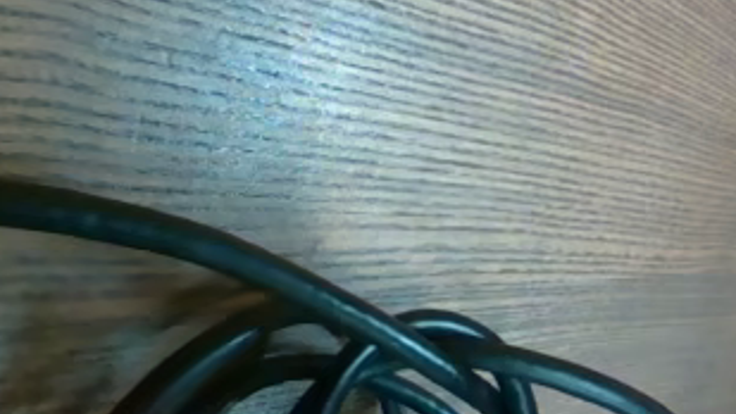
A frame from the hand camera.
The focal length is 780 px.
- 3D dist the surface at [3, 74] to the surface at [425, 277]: 4.6 inches
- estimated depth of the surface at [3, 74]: 3.8 inches
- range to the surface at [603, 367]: 11.8 inches
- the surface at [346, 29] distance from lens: 5.6 inches
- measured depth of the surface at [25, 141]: 4.0 inches
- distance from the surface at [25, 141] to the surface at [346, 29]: 2.5 inches
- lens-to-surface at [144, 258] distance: 4.9 inches
